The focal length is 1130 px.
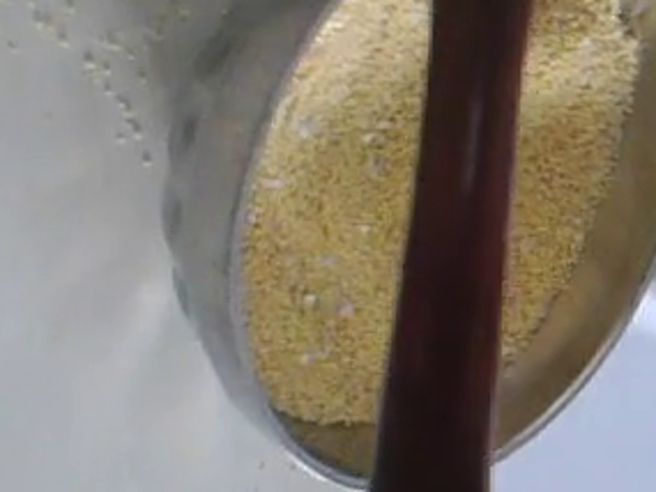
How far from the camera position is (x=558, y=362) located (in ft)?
0.966

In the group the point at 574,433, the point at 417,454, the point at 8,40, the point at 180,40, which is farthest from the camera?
the point at 574,433

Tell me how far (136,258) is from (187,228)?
54 millimetres

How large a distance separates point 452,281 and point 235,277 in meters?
0.112

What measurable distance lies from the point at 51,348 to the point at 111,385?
2.0cm

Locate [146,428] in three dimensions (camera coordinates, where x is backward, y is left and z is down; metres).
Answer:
(-0.293, 0.046, 0.047)

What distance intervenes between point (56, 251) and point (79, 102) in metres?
0.034

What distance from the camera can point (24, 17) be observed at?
241 millimetres

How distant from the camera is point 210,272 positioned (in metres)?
0.218

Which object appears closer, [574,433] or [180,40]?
[180,40]

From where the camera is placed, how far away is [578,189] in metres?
0.294

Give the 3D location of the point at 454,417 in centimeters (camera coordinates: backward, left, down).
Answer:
(-10.3, -1.2, 1.6)

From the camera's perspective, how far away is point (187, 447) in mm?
304

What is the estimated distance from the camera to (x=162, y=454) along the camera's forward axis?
29.9cm

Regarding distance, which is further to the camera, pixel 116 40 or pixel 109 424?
pixel 109 424

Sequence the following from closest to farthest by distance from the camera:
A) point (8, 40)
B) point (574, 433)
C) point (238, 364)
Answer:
point (238, 364) → point (8, 40) → point (574, 433)

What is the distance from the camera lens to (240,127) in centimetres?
20.8

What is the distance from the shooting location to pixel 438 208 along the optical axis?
103mm

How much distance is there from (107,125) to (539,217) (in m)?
0.111

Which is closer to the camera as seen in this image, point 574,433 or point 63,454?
point 63,454

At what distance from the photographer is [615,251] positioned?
0.295m

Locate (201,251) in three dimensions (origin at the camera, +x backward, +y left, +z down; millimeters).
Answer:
(-219, 24, 1)
